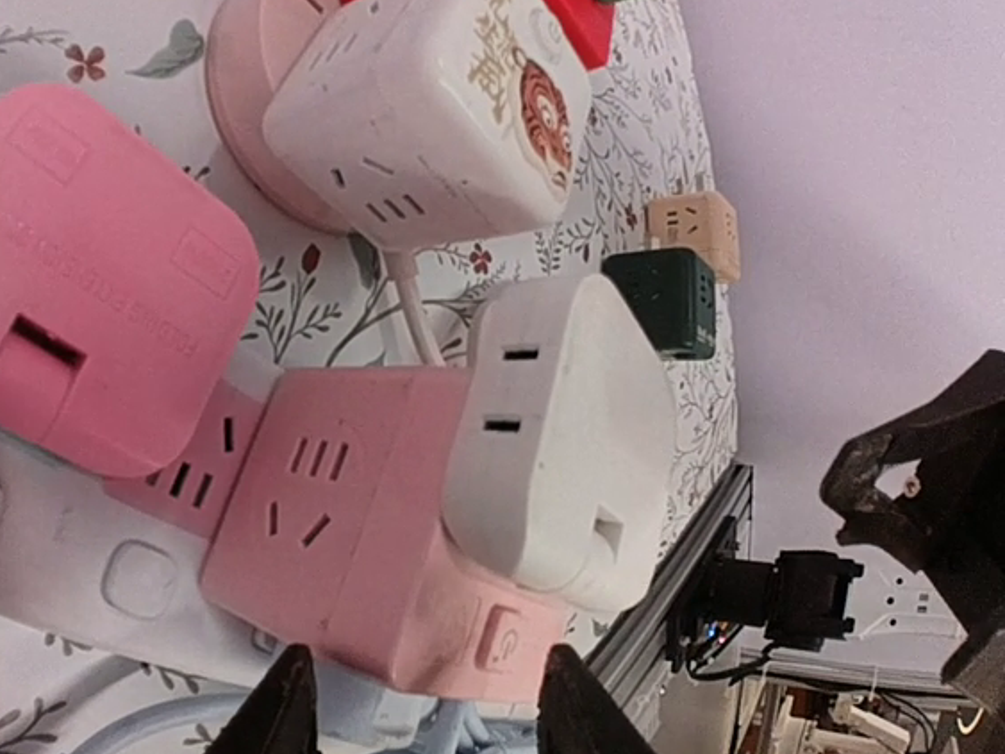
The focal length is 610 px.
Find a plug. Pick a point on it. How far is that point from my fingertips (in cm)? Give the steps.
Where the fingertips would meet: at (430, 676), depth ≈ 9.3 cm
Plug: at (554, 499), depth ≈ 9.2 cm
Forward = object depth - fingertip depth = 9.2 - 9.3 = -0.1 cm
Right of the fingertips ≈ 1.9 cm
Down from the fingertips ≈ -3.1 cm
Total distance = √(forward² + right² + down²) = √((-0.1)² + 1.9² + (-3.1)²) = 3.6 cm
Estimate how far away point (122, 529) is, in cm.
11.1
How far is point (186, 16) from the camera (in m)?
0.152
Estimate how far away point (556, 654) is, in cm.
8.7
